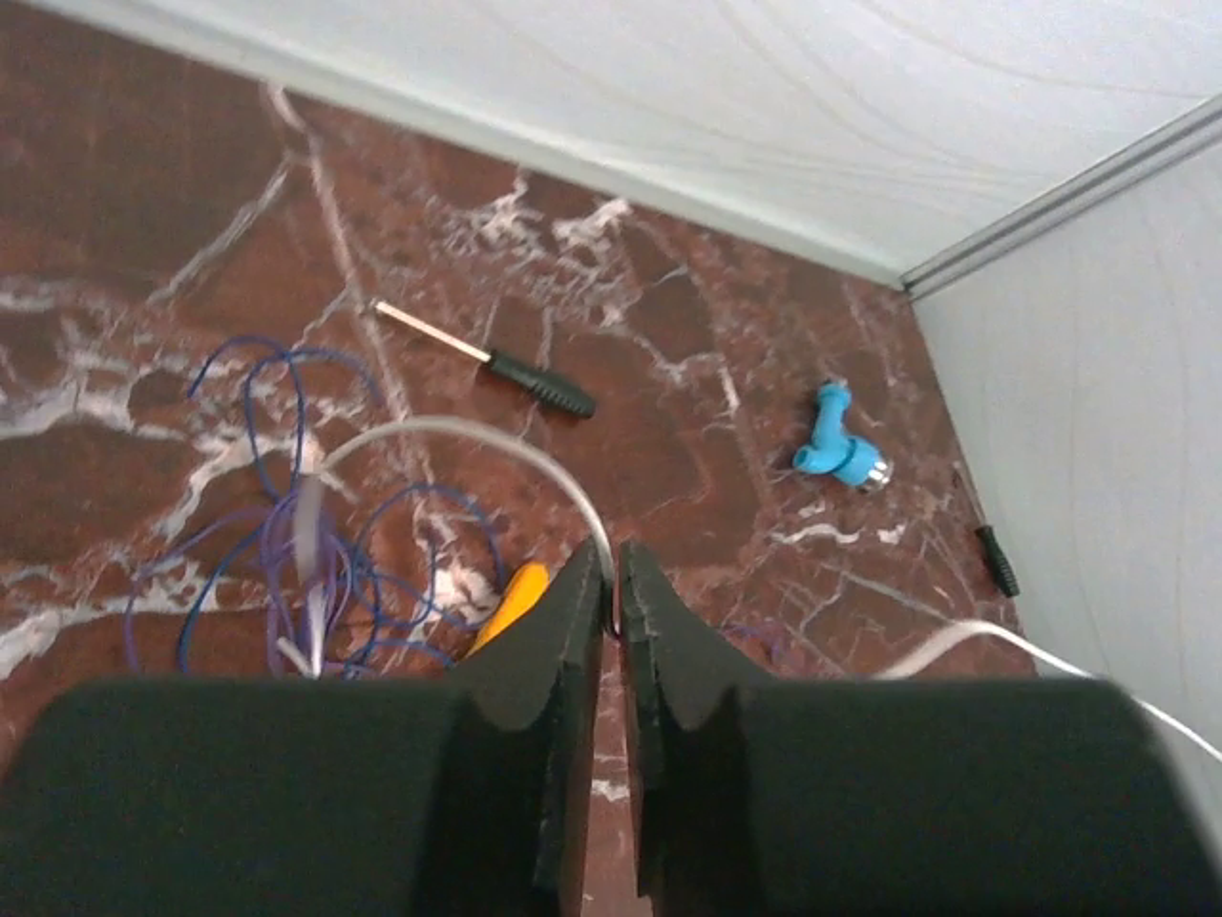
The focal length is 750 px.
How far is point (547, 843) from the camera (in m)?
0.063
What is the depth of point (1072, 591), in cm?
77.7
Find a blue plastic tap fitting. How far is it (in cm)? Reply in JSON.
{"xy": [833, 453], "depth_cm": 59.7}
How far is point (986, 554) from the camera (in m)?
0.747
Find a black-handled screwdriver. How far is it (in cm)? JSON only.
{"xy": [548, 386], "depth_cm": 44.3}
